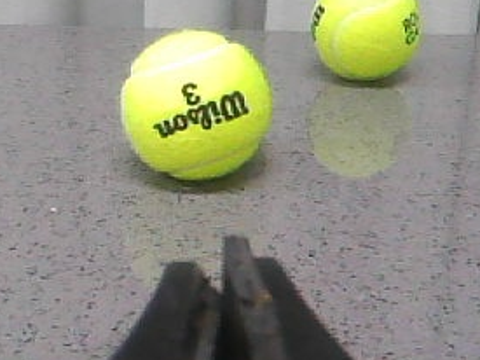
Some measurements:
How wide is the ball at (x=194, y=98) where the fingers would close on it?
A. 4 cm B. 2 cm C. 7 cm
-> C
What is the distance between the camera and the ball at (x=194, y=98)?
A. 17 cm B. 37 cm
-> B
